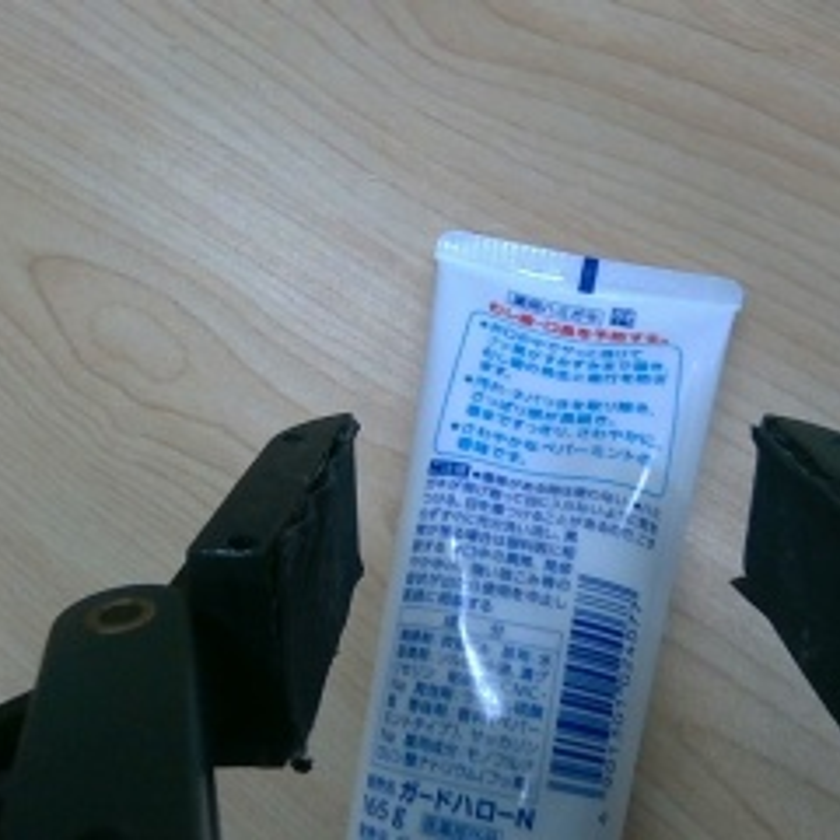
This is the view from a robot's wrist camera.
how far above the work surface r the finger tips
1.5 inches.
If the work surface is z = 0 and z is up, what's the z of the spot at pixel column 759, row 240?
0.0 inches.
